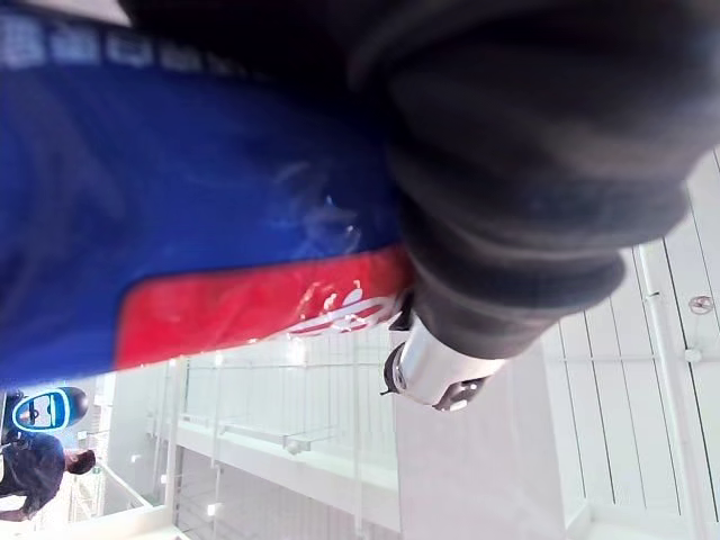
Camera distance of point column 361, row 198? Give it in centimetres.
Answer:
~6.9 cm
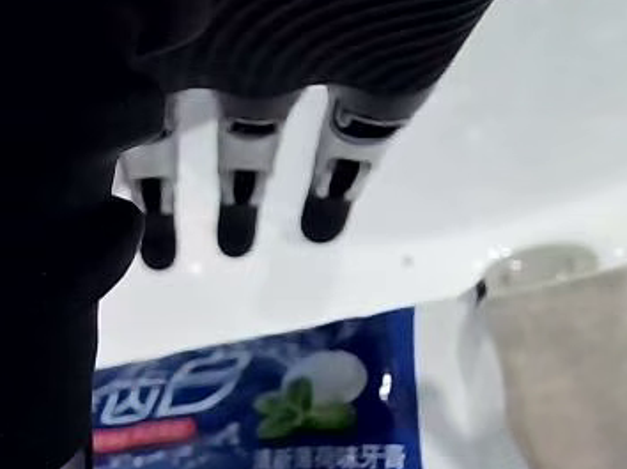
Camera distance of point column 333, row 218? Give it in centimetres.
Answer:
~16.9 cm
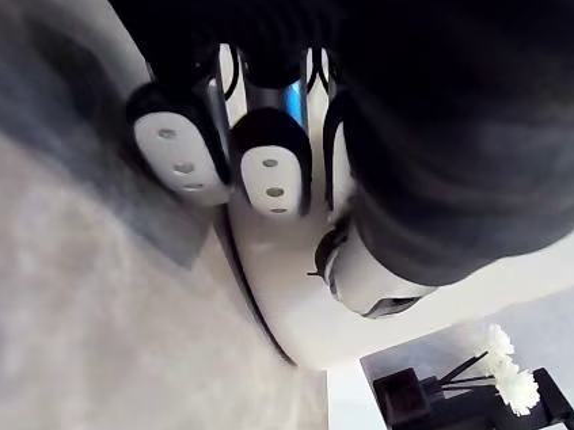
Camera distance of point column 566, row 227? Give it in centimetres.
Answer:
~6.3 cm
